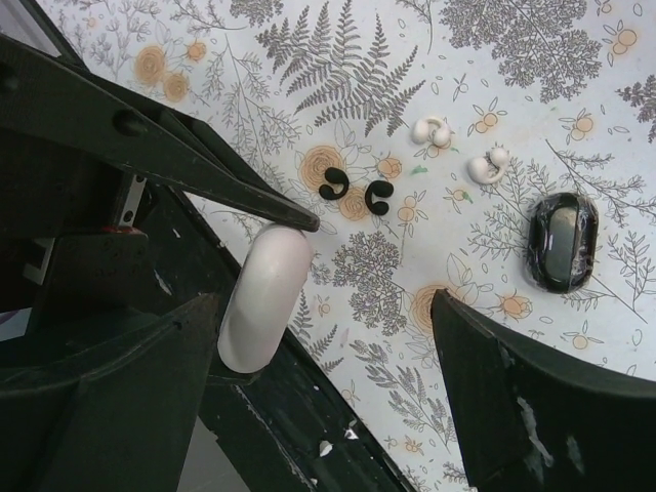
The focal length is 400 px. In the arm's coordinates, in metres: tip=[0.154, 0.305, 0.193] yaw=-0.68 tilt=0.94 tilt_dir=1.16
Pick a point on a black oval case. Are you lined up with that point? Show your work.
Black oval case: pixel (562, 241)
Spot straight below the gripper: (406, 279)
Error right in the picture ≈ 0.104 m
Error up in the picture ≈ 0.027 m
Picture right, in the arm's axes = (cos(yaw), sin(yaw)) = (cos(-0.68), sin(-0.68)) = (0.778, -0.629)
Picture up, in the arm's axes = (-sin(yaw), cos(yaw)) = (0.629, 0.778)
Move = error right * picture right + error up * picture up = 0.104 * (0.778, -0.629) + 0.027 * (0.629, 0.778) = (0.098, -0.044) m
Target = tip + move = (0.154, 0.305) + (0.098, -0.044) = (0.252, 0.261) m
Length of the move = sqrt(0.098^2 + (-0.044)^2) = 0.107 m
Lined up (within 0.02 m)? 0.107 >= 0.02, so no
